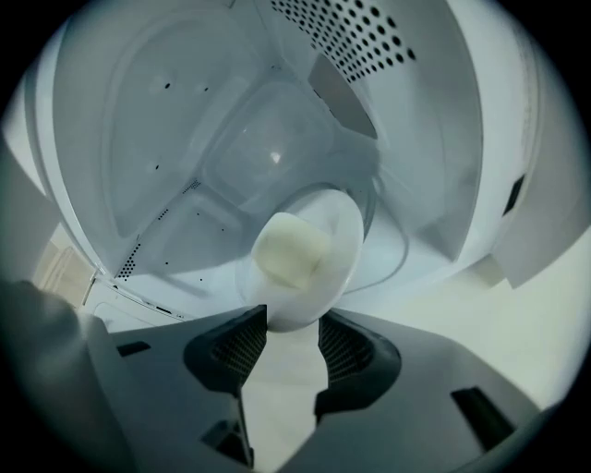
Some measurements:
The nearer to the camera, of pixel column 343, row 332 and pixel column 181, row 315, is pixel column 343, row 332.
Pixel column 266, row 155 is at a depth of 23.1cm.
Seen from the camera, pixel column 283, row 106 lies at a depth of 17.2cm.
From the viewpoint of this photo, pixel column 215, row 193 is 25.9cm away.
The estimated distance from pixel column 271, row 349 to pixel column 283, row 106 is 36.5cm.
